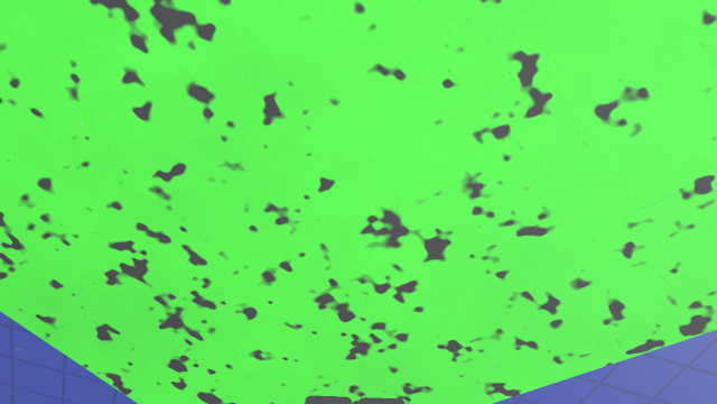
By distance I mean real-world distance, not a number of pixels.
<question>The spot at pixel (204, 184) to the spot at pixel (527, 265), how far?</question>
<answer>10.3 centimeters</answer>
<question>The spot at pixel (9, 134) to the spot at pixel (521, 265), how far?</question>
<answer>16.1 centimeters</answer>
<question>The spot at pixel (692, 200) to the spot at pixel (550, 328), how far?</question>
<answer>6.7 centimeters</answer>
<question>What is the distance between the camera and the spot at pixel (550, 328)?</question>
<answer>About 24.6 centimeters.</answer>
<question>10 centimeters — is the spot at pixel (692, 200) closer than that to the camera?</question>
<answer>No.</answer>
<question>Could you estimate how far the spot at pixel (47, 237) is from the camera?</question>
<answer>I'd say 24.3 centimeters.</answer>
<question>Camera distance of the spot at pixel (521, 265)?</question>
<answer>The depth is 22.8 centimeters.</answer>
